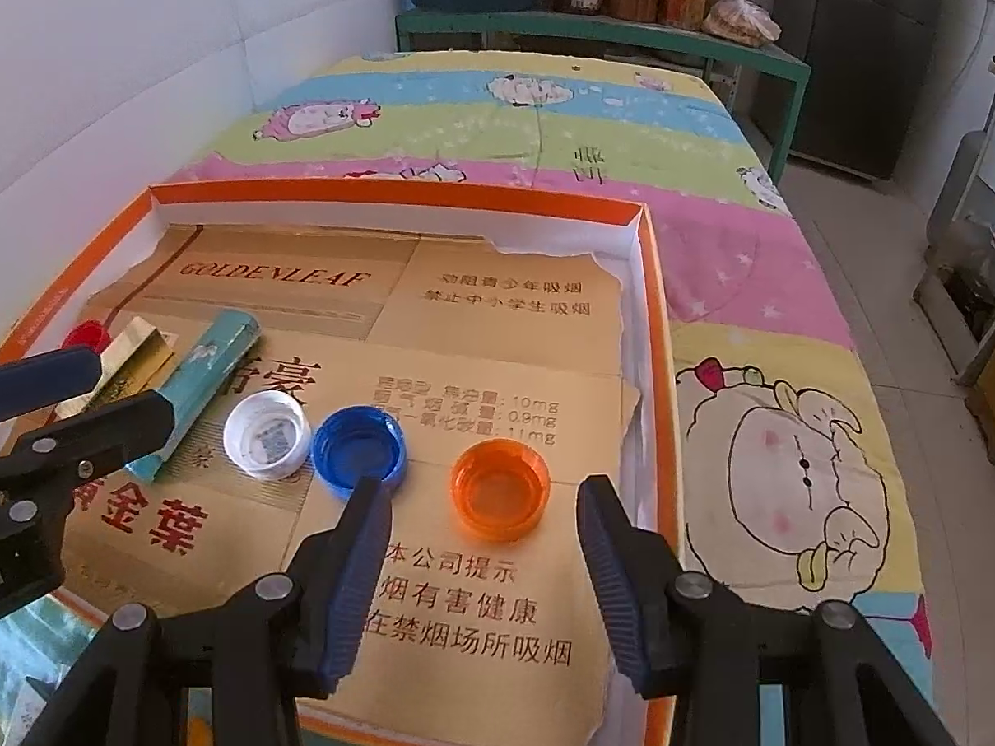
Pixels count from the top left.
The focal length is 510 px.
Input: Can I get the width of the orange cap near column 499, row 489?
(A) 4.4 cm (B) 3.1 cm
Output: (B) 3.1 cm
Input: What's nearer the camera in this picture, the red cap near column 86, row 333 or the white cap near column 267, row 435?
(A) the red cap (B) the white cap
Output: (B) the white cap
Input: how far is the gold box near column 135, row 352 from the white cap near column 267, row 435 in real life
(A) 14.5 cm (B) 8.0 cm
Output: (B) 8.0 cm
